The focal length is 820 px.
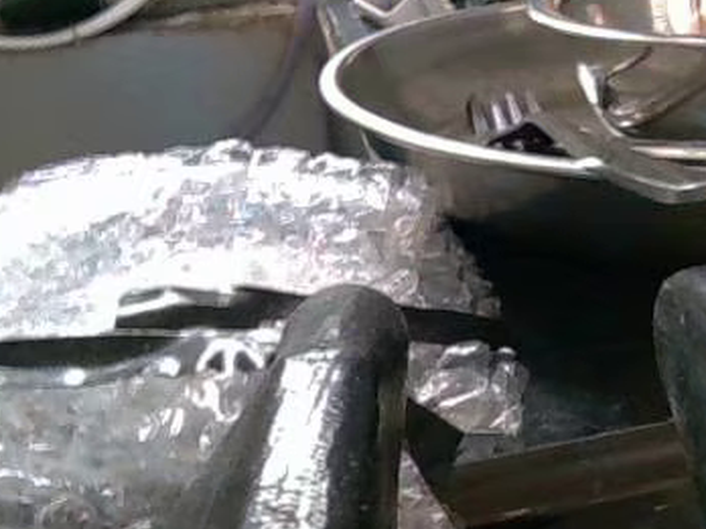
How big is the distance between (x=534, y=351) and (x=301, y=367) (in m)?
0.084

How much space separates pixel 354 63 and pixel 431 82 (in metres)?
0.034

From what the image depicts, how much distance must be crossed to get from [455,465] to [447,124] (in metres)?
0.149

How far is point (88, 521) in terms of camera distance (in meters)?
0.113

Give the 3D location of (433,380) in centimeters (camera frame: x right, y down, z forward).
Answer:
(1.3, 1.9, 13.4)

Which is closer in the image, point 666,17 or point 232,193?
point 232,193

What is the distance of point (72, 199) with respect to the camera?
0.170 metres

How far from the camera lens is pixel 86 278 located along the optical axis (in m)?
0.143

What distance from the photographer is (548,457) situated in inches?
4.97

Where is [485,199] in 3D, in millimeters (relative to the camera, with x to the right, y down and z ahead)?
(29, -14, 175)

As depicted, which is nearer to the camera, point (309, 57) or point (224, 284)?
point (224, 284)

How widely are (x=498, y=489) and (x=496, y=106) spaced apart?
0.487 feet

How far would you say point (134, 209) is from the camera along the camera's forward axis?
0.533ft

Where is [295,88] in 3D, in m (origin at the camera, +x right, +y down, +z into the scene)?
(-0.039, -0.121, 0.573)

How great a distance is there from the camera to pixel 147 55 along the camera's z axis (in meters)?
0.558

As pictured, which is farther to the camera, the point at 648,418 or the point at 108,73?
the point at 108,73

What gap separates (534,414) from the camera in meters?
0.134

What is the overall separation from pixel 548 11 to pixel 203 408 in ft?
0.527

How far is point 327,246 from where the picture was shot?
0.491ft

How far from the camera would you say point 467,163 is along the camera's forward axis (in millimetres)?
170

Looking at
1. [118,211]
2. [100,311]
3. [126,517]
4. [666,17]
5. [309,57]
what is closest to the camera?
[126,517]

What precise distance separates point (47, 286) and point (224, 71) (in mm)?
447

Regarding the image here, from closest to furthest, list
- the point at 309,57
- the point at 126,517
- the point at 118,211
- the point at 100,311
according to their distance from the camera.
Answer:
the point at 126,517
the point at 100,311
the point at 118,211
the point at 309,57
